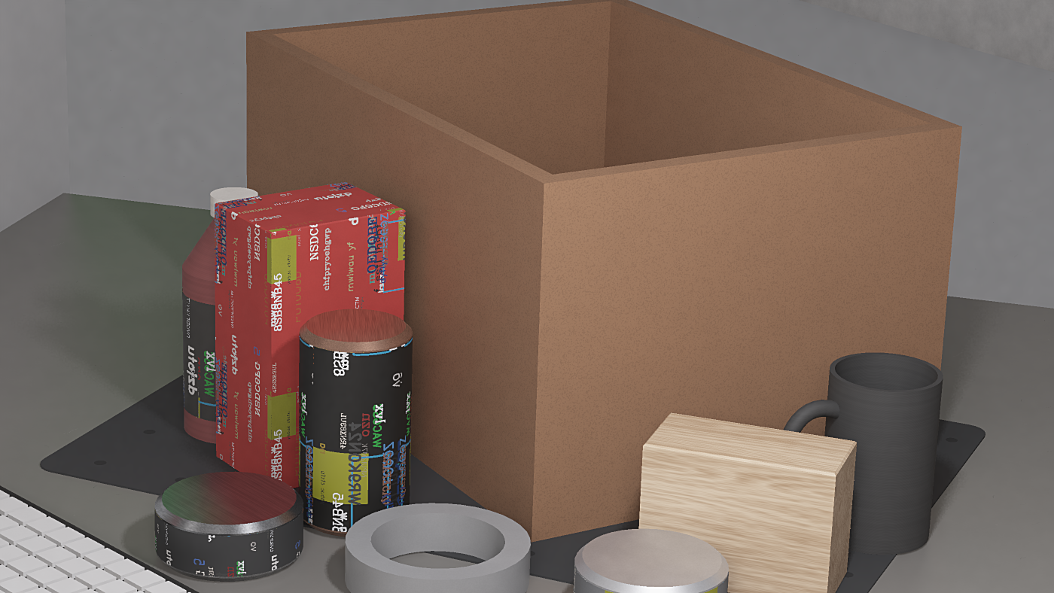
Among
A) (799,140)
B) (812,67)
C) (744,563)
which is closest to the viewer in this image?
(744,563)

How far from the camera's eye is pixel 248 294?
1.57 m

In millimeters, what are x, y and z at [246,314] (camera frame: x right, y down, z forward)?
(-170, 11, 1581)

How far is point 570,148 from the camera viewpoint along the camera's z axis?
194.0cm

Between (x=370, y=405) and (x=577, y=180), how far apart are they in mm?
178

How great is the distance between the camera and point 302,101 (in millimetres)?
1729

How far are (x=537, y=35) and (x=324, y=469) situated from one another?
0.49 m

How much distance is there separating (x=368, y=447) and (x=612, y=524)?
15.9 centimetres

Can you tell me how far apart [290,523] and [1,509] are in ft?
0.57

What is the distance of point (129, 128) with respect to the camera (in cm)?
485.7

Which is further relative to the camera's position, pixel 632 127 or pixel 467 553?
pixel 632 127

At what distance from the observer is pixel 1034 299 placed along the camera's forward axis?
4079 mm

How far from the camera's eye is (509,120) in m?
1.91

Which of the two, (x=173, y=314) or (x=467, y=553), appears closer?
(x=467, y=553)

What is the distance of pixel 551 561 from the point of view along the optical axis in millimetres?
1514

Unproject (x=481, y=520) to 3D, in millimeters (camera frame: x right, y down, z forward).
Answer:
(-26, 129, 1507)

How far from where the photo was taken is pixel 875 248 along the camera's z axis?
1.61 metres

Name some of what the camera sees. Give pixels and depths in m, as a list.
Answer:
- mug (887, 444): 1.514 m
